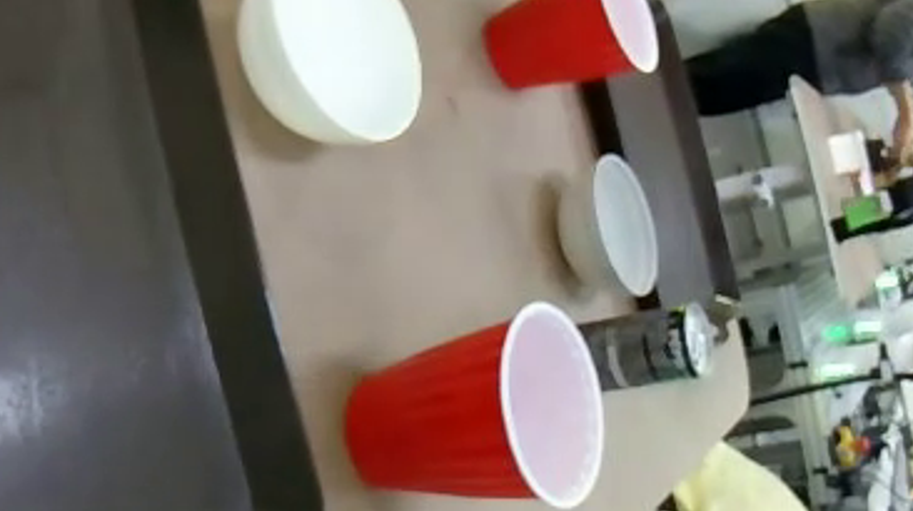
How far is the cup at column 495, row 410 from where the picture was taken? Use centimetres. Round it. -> 39
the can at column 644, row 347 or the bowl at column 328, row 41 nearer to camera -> bowl
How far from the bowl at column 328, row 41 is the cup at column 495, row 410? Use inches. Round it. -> 8
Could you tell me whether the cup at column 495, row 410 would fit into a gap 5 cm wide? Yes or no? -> no
